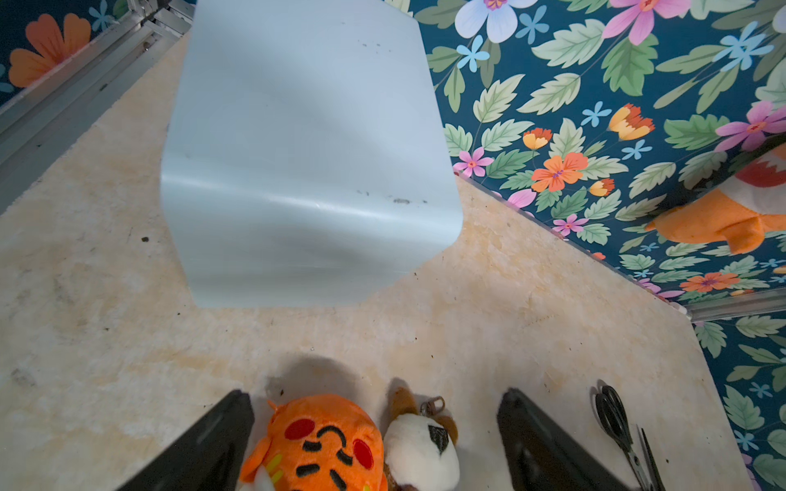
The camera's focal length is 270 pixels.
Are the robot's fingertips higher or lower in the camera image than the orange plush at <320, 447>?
The robot's fingertips are higher in the camera image.
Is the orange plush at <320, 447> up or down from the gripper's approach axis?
It's down.
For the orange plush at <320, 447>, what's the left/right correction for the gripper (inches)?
1.5 inches left or so.
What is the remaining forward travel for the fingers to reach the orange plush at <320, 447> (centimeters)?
Approximately 3.9 centimeters.
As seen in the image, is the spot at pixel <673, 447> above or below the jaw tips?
In the image, the spot at pixel <673, 447> is below the jaw tips.
